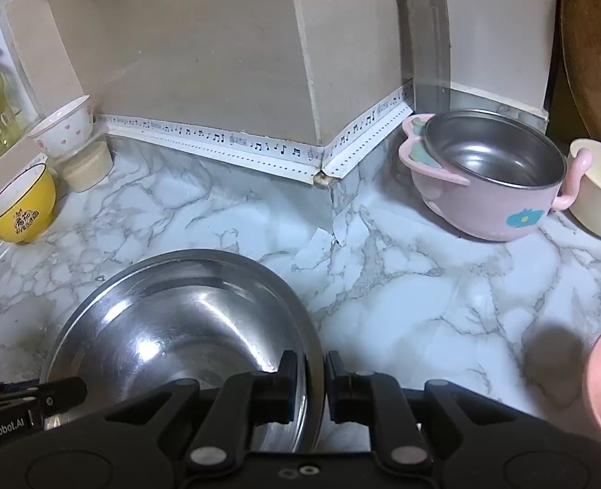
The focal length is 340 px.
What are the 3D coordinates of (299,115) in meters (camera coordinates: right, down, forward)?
(-0.001, -0.095, 0.238)

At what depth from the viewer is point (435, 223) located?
0.280m

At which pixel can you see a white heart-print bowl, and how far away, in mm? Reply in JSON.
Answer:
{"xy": [63, 124], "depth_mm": 361}

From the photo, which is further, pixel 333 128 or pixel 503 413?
pixel 333 128

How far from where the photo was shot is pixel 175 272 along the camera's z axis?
19.5 cm

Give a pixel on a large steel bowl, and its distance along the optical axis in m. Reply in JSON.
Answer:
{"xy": [171, 333], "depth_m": 0.196}

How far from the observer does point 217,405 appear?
0.074m

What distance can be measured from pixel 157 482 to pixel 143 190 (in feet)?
1.359

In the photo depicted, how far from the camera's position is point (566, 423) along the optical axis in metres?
0.144

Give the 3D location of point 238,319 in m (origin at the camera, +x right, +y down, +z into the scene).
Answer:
(-0.036, 0.042, 0.189)

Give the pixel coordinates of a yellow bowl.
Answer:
(19,205)

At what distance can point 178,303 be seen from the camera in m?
0.197

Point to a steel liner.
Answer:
(491, 173)

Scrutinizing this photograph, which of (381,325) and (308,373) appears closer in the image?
(308,373)

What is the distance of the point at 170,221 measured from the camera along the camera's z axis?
13.46 inches

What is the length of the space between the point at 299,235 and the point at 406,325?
4.78 inches

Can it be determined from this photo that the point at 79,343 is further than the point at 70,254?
No

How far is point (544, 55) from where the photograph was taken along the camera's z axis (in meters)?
0.257

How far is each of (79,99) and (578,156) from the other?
2.080 feet

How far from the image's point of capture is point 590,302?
0.648 ft

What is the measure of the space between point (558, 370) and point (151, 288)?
276mm
